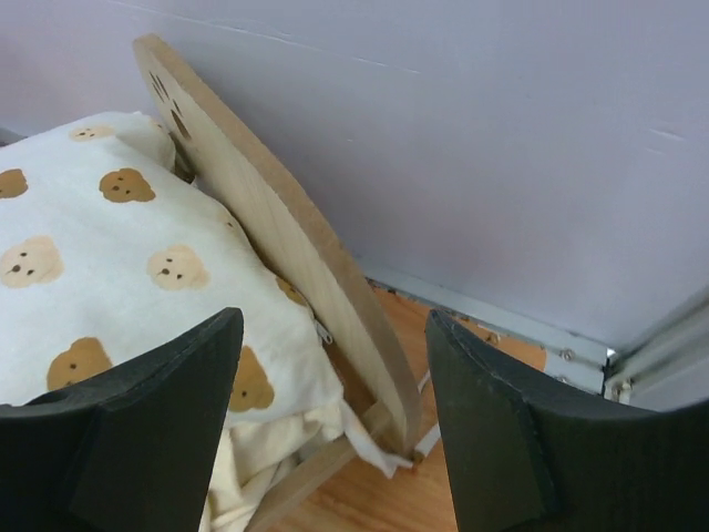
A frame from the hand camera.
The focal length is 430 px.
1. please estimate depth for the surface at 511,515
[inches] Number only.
2.9
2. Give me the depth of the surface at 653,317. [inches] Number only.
14.9
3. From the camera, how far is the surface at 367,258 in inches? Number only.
19.9
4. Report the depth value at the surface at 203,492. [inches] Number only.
4.4
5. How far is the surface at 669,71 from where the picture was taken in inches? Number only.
8.7
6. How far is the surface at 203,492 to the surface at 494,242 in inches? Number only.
13.1
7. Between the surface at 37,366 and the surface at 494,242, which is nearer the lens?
surface at 37,366
